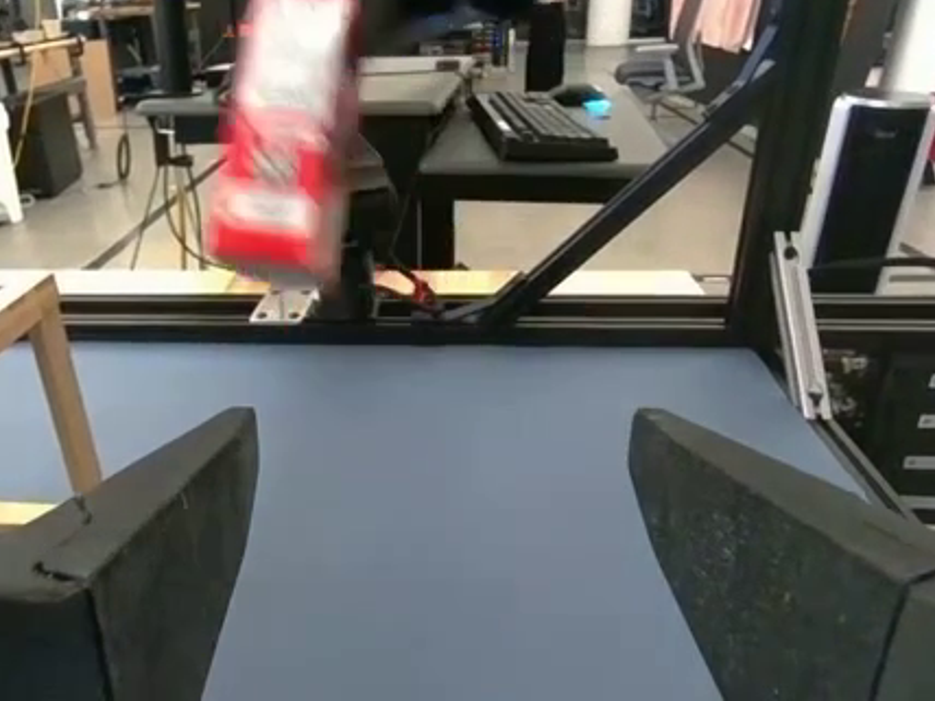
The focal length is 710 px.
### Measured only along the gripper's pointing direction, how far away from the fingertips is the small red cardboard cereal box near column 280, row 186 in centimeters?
19.9

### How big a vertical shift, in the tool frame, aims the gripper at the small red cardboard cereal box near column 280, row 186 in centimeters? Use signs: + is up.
0.5

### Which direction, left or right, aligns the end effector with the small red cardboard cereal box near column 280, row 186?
left

